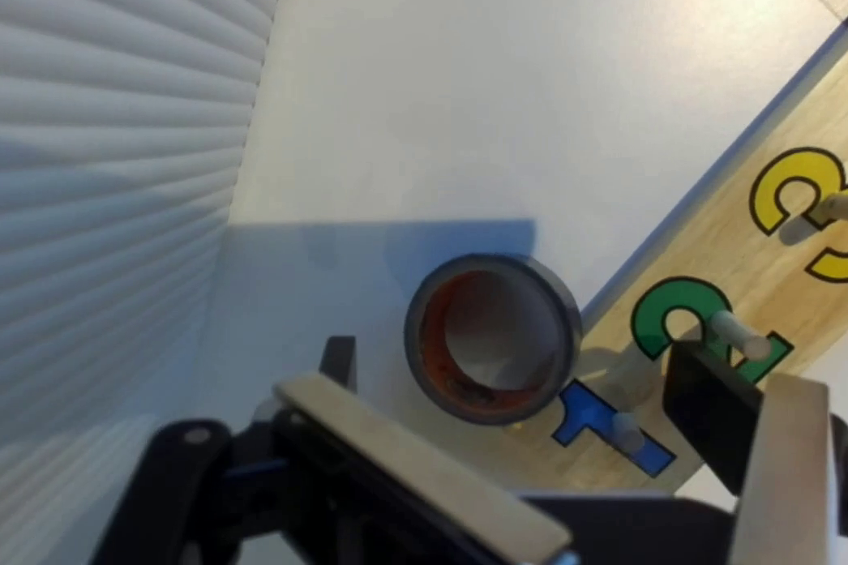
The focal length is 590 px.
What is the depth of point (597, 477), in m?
0.189
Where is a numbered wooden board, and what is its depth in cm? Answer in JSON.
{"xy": [775, 263], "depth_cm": 16.5}
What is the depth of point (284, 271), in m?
0.193
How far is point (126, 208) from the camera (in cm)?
12.3
